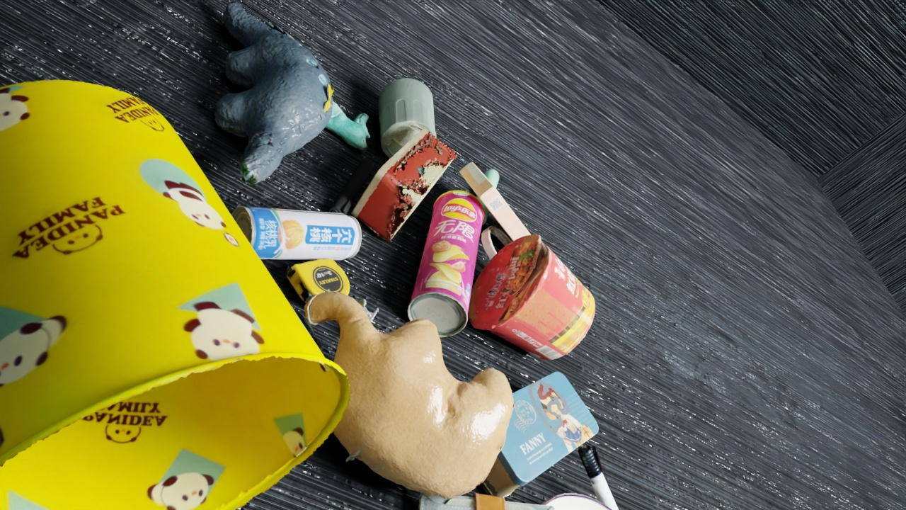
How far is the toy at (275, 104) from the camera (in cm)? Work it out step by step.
Edges: (264, 22), (251, 184)
Actual size across the view ≈ 20.0 cm
Size in pixels = √((264 − 251)² + (184 − 22)²) = 163 px
Focal length ≈ 650 px
Depth = focal length × actual size ÷ size in pixels = 650 × 20.0 ÷ 163 = 79.8 cm
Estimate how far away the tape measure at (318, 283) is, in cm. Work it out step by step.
Edges: (290, 284), (346, 275)
Actual size across the view ≈ 5.9 cm
Size in pixels = √((346 − 290)² + (284 − 275)²) = 57 px
Depth = focal length × actual size ÷ size in pixels = 650 × 5.9 ÷ 57 = 67.3 cm
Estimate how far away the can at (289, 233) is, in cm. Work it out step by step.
Edges: (237, 224), (361, 231)
Actual size across the view ≈ 13.2 cm
Size in pixels = √((361 − 237)² + (231 − 224)²) = 124 px
Depth = focal length × actual size ÷ size in pixels = 650 × 13.2 ÷ 124 = 69.2 cm
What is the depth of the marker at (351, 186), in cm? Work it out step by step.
Edges: (371, 160), (338, 212)
Actual size across the view ≈ 7.9 cm
Size in pixels = √((371 − 338)² + (212 − 160)²) = 62 px
Depth = focal length × actual size ÷ size in pixels = 650 × 7.9 ÷ 62 = 82.8 cm
